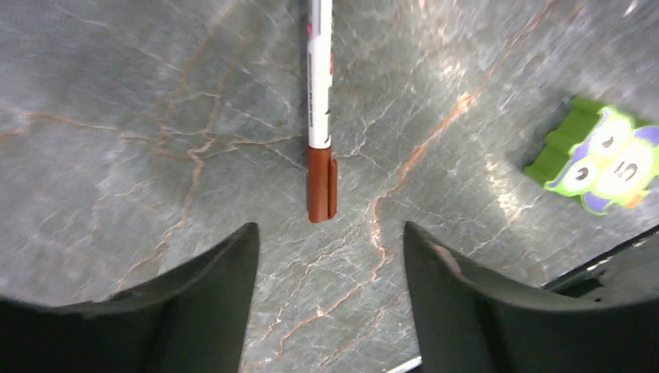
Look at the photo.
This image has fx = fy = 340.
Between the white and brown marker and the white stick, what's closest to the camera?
the white stick
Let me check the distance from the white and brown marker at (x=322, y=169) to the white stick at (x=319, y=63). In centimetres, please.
about 4.8cm
